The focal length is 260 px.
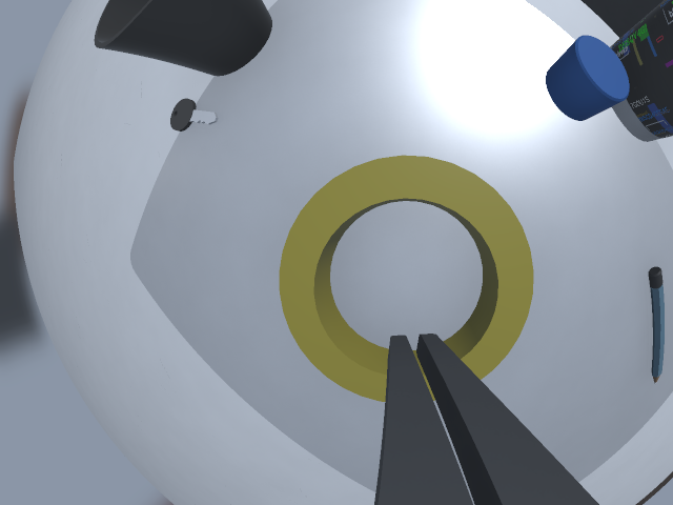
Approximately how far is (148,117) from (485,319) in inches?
10.24

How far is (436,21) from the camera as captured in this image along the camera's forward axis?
9.6 centimetres

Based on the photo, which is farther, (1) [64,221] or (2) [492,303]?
(1) [64,221]

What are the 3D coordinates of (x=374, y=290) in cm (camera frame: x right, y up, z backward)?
(1.9, -1.9, -12.8)

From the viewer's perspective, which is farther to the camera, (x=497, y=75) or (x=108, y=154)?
(x=108, y=154)

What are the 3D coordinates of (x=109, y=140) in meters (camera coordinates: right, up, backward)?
(-0.221, 0.109, -0.173)

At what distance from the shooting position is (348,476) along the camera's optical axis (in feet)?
0.510

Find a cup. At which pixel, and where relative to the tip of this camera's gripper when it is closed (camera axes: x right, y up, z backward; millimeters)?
(187, 32), offset (-94, 132, 13)

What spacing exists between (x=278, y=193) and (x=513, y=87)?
0.136 meters

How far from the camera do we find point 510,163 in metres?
0.101

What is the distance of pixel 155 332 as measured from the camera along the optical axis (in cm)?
18.5

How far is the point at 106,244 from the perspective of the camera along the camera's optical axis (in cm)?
19.1

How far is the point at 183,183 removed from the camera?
15.1 cm

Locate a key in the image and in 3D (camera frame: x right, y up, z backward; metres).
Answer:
[189, 115], at (-0.096, 0.090, -0.139)

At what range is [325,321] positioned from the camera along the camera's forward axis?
4.56 inches

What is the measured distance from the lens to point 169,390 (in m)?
0.196

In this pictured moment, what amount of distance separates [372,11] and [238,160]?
4.62 inches

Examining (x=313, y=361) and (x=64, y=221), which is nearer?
(x=313, y=361)

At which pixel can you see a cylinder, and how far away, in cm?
[574, 88], 6.6 cm
